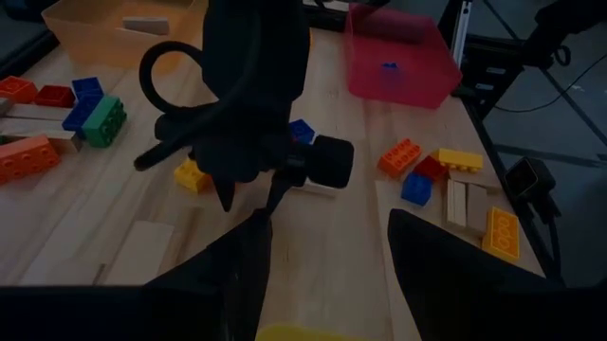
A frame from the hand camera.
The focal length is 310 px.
[request] which way does the orange brick at (28, 155) need to move to get to the orange block at (401, 155)? left or right?
[reply] Right
[request] Will moving the gripper forward by 130 millimetres overshoot the orange brick at (28, 155) at the fingertips? (yes/no)
[reply] No
[request] Is a 130 millimetres forward movement of the gripper going to undershoot the orange block at (401, 155) with the fingertips? (yes/no)
[reply] Yes
